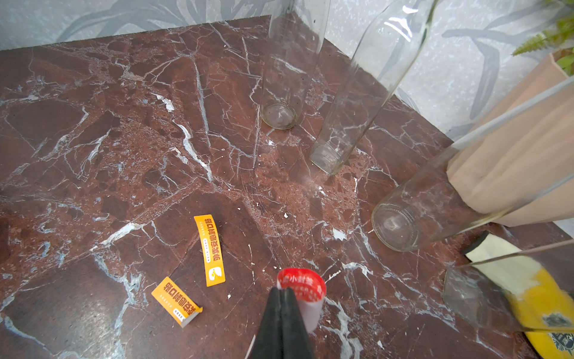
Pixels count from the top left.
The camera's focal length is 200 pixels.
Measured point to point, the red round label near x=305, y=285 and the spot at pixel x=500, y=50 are 531mm apart.
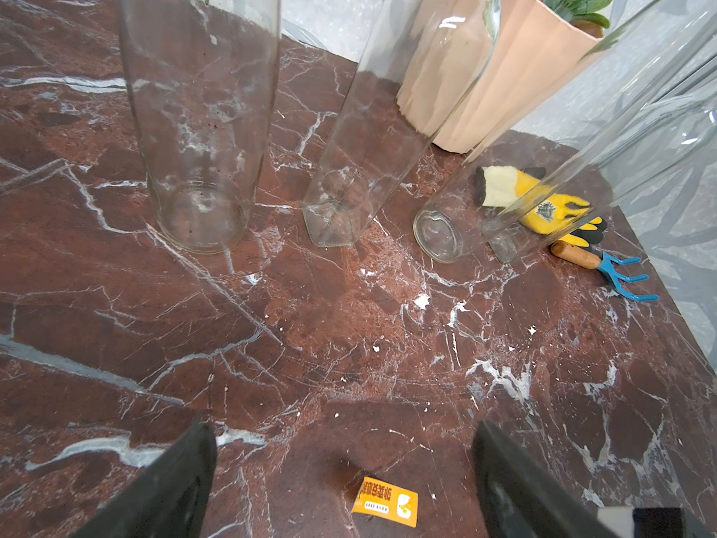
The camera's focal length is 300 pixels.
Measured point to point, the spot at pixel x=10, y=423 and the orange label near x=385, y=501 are 237mm apart.
